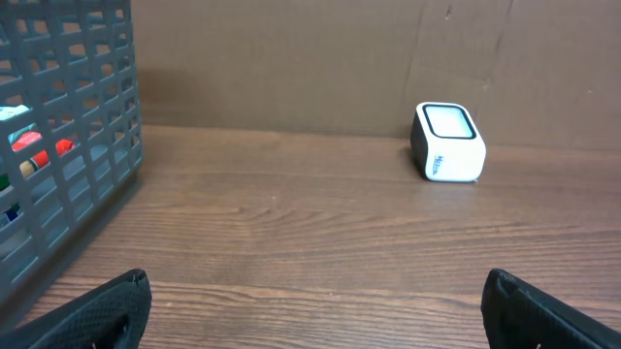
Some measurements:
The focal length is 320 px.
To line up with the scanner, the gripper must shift right.
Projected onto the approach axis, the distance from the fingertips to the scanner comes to 14.3 in.
